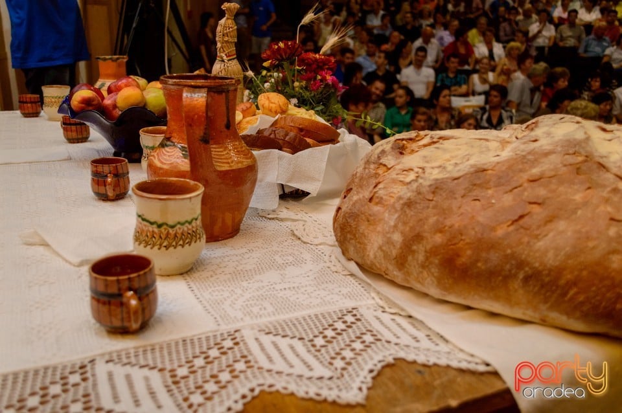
the clay jug with drip glaze seen at (218,153) vs the small wooden barrel cup seen at (123,292) depth delta: 20.8 centimetres
closer to camera (the spot at pixel (120,103) vs the painted ceramic cup seen at (169,223)): the painted ceramic cup seen at (169,223)
distance between the small wooden barrel cup seen at (123,292) and the clay jug with drip glaze seen at (218,153): 27.8 centimetres
distance from camera to the spot at pixel (220,351): 92.2 centimetres
